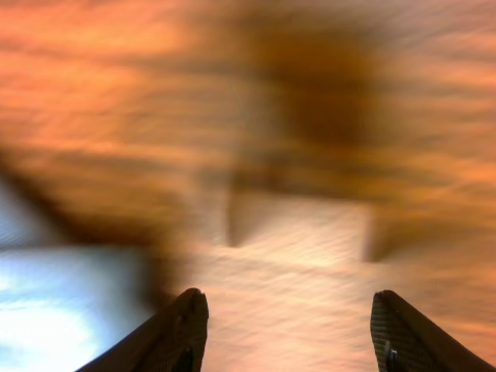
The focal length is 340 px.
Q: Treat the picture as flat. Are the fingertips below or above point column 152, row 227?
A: Below.
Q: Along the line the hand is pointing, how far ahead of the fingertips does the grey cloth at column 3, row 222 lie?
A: 2.8 centimeters.
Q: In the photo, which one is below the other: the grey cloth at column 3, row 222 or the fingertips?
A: The fingertips.
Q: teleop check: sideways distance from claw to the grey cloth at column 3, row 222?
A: Left 10.0 centimeters.
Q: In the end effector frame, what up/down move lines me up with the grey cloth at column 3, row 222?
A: Up 1.1 centimeters.
